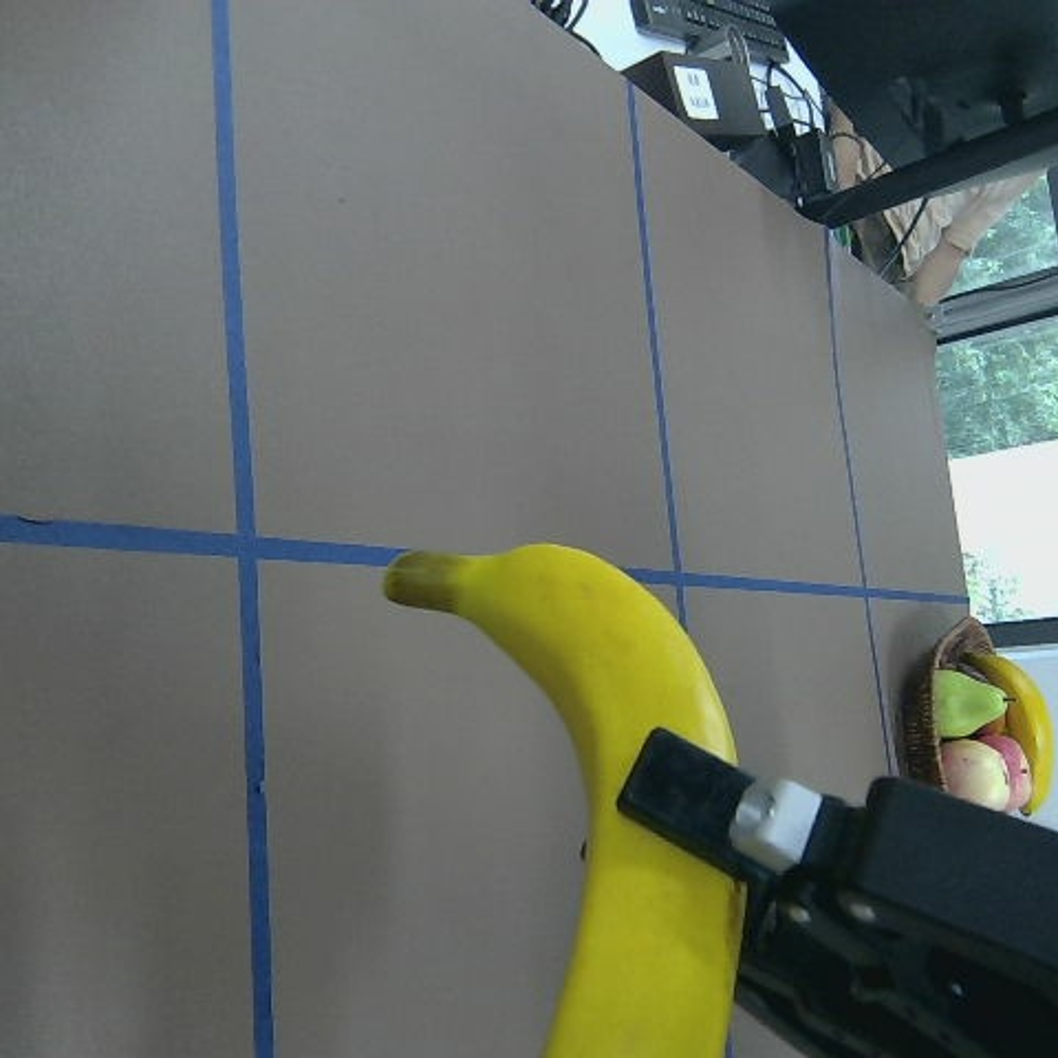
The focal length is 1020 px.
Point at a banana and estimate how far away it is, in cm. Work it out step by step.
Pixel: (1028, 721)
Edge pixels: (996, 653), (1047, 794)
Apparent size = sqrt((1047 - 996)^2 + (794 - 653)^2) = 150 px
True size ≈ 16.3 cm
Distance = focal length * true size / apparent size = 1020 * 16.3 / 150 = 110.8 cm
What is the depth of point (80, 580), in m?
0.39
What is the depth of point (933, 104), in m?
1.14
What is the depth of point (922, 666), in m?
1.16
